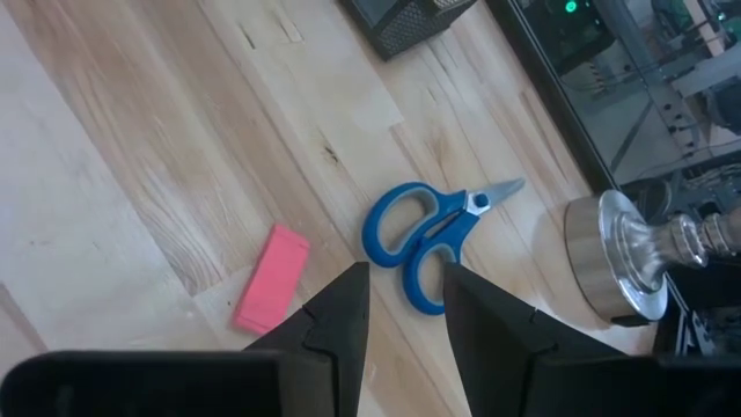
Q: How far laterally do the gripper fingers have to travel to be aligned with the scissors?
a. right by 4.8cm
b. left by 4.8cm
A: a
Q: where's the small pink eraser from the tool tip, lateral vertical and depth
a. left by 5.4cm / up by 3.3cm / forward by 4.5cm
b. left by 5.4cm / down by 3.3cm / forward by 4.5cm
c. right by 5.4cm / down by 3.3cm / forward by 4.5cm
d. right by 5.4cm / up by 3.3cm / forward by 4.5cm
A: b
Q: If the end effector travels 35cm straight along where it's pointed, does it stop short of the scissors?
a. No
b. Yes
A: a
